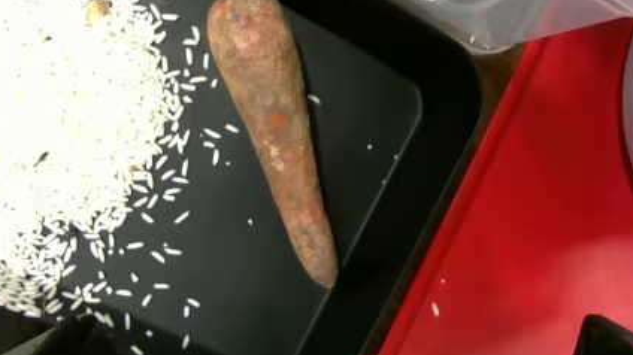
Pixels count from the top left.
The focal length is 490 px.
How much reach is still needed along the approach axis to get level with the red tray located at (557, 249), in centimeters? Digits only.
12.9
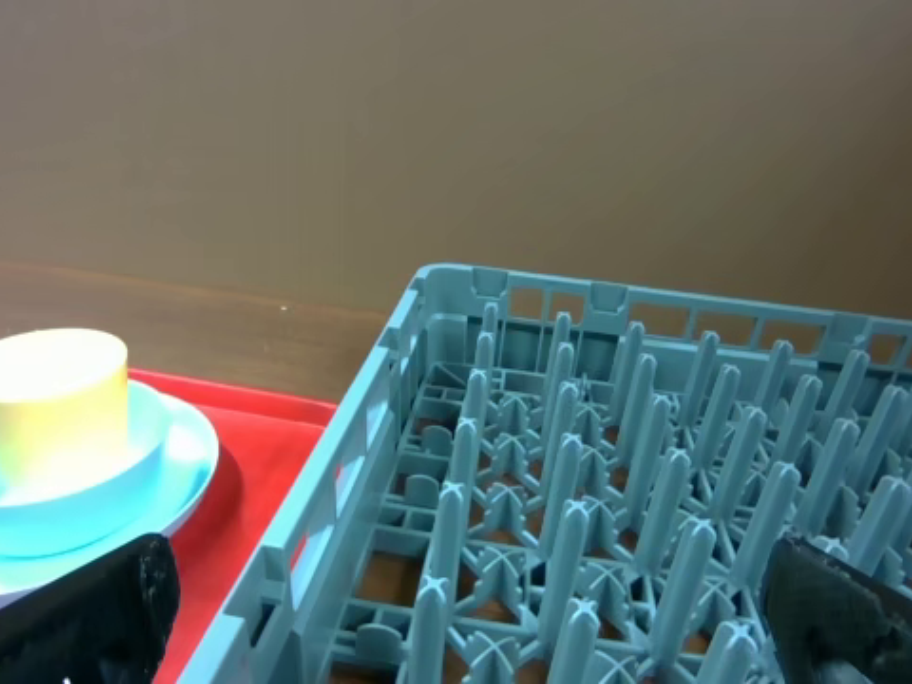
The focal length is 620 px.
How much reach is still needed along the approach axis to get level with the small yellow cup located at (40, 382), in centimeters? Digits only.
19.7
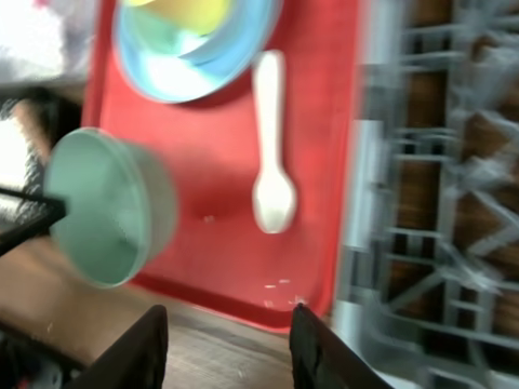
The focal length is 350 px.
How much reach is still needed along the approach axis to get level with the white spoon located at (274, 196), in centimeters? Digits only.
19.7
